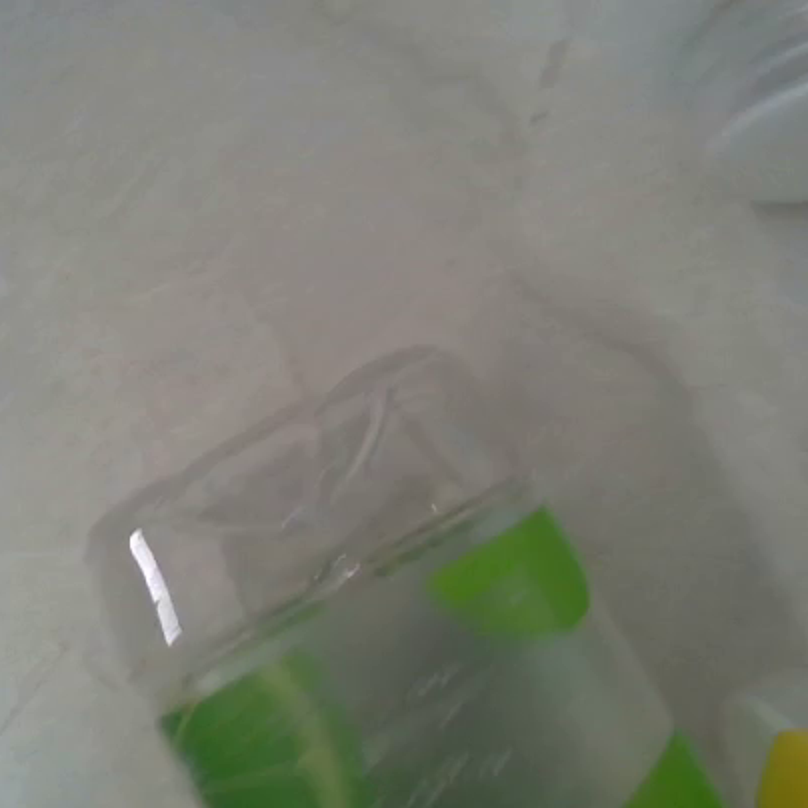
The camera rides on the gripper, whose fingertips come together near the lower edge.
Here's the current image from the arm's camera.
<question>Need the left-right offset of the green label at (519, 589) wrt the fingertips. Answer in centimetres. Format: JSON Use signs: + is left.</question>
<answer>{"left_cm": -1.7}</answer>
